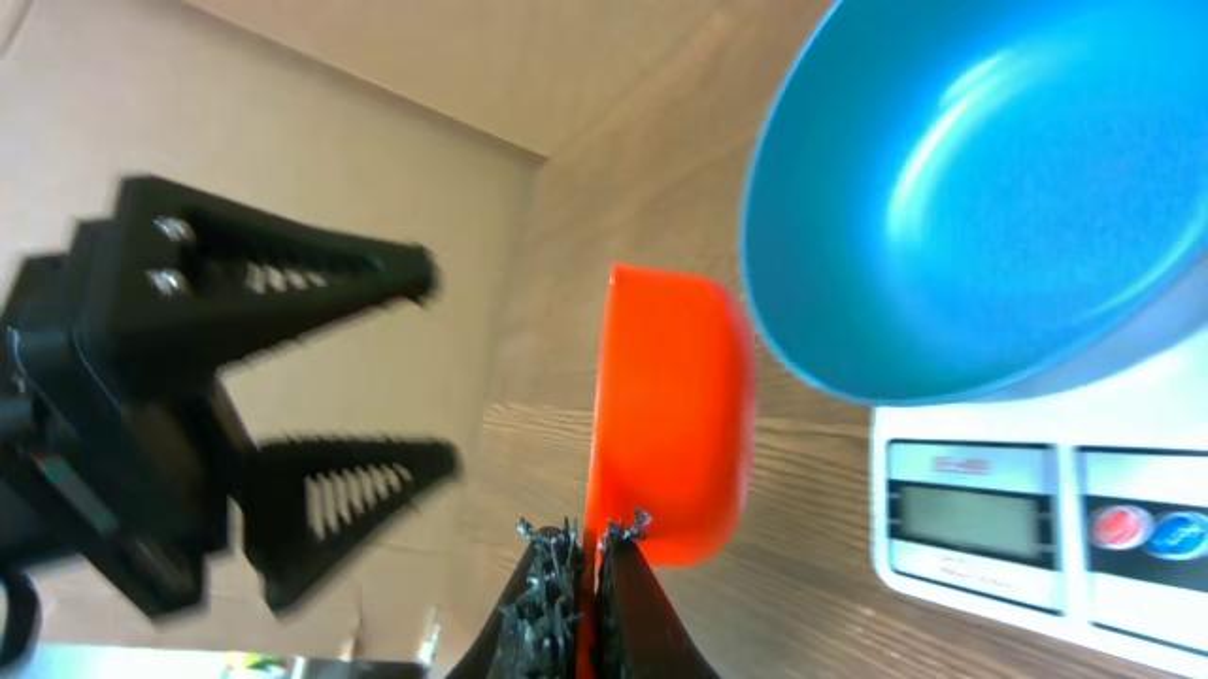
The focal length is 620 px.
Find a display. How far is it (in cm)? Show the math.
Pixel: (971, 519)
Endpoints: (900, 514), (1037, 528)
Span in pixels = sqrt((1037 - 900)^2 + (528 - 514)^2) = 138 px
Actual span: about 5.0 cm
Distance from the camera = focal length * actual span / span in pixels = 620 * 5.0 / 138 = 22.5 cm
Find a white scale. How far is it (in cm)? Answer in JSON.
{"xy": [1042, 491], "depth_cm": 20.7}
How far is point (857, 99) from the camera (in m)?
0.252
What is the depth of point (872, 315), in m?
0.246
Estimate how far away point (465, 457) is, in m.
0.903
